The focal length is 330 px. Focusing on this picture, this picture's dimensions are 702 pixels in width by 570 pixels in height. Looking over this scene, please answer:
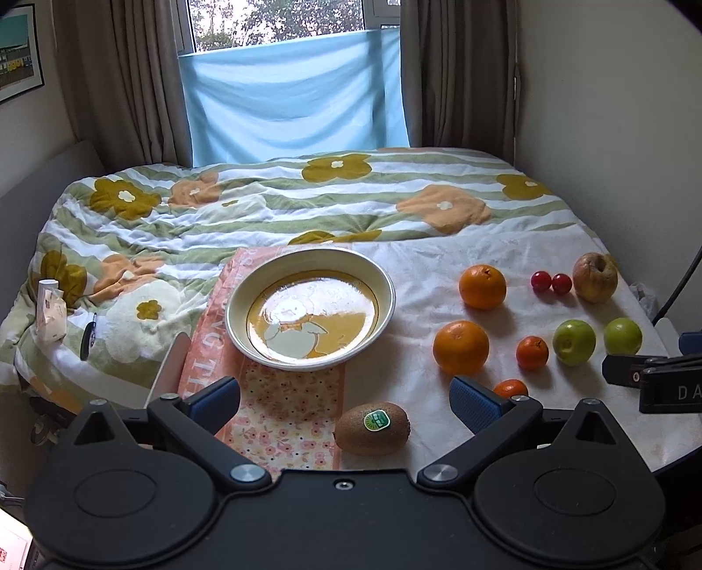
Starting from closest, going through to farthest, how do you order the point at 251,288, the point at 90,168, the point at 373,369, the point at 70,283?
the point at 373,369
the point at 251,288
the point at 70,283
the point at 90,168

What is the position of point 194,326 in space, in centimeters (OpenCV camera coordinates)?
(-32.7, 4.6, 65.9)

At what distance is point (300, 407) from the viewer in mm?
310

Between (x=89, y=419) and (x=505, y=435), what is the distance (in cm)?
12.0

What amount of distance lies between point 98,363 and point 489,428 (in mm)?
819

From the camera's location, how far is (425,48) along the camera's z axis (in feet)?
3.648

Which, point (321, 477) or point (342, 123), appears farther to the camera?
point (342, 123)

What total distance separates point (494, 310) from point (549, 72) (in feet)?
4.109

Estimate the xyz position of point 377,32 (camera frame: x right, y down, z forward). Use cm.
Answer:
(15.9, -129.6, 114.4)

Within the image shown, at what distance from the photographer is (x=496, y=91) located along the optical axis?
1.191m

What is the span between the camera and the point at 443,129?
1.372 meters

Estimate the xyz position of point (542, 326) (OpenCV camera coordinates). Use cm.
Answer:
(24.6, 2.6, 35.3)

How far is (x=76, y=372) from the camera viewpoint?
1.952 ft

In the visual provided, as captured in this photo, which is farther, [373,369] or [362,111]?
[362,111]

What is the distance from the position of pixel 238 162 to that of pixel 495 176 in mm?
1253

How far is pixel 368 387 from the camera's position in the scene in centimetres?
32.1

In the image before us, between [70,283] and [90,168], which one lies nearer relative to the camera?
[70,283]

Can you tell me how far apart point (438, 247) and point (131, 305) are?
0.709m

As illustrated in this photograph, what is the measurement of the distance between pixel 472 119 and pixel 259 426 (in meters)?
1.608

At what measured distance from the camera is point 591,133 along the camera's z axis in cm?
78.5

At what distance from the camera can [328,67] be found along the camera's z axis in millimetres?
1266

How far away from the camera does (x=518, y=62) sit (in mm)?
1032

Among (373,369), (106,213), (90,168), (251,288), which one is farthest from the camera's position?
(90,168)
